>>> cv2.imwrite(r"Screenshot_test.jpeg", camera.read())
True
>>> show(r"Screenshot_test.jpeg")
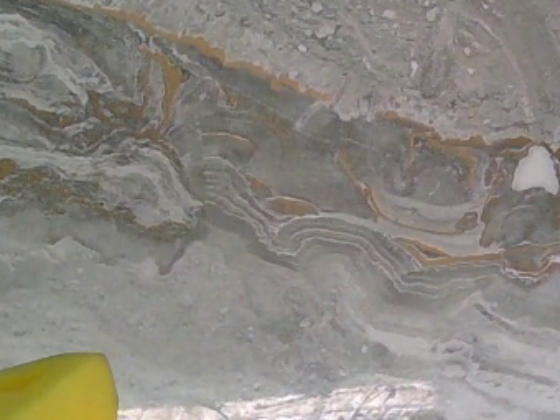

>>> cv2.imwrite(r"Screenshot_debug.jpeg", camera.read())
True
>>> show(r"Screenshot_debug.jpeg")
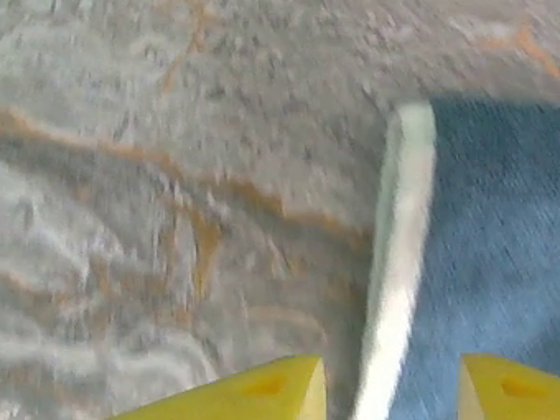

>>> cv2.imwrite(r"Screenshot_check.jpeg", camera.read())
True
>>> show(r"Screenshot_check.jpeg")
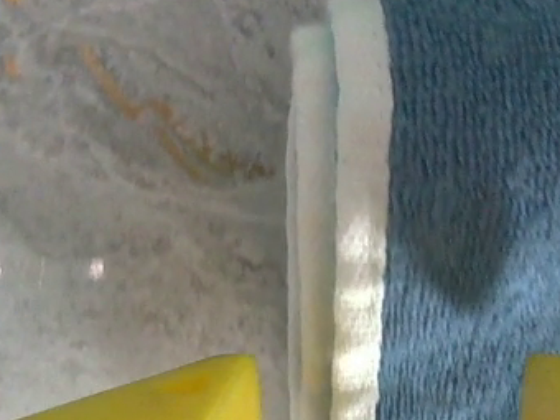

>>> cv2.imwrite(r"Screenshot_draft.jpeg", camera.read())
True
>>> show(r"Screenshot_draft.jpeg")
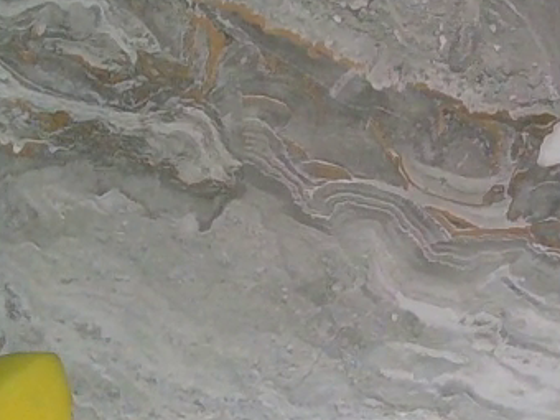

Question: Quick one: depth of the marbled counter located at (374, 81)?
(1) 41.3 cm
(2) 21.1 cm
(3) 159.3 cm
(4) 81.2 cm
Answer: 2

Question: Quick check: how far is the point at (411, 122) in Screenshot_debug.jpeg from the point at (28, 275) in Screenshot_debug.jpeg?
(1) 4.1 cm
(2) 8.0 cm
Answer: 2

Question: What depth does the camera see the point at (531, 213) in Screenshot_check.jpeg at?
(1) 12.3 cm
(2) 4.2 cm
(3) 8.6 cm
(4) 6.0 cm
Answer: 3

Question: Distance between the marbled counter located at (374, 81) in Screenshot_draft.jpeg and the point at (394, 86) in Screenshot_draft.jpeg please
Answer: 0.7 cm.

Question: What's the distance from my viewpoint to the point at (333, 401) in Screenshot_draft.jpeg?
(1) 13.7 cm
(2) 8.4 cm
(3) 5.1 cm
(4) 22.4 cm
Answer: 4

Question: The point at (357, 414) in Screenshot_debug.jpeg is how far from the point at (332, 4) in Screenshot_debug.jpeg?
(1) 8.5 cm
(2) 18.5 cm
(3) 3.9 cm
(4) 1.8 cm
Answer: 1

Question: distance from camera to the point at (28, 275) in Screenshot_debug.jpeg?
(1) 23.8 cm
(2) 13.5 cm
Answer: 2

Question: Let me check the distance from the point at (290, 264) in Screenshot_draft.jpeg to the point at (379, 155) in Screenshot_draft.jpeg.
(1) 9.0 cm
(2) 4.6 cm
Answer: 2

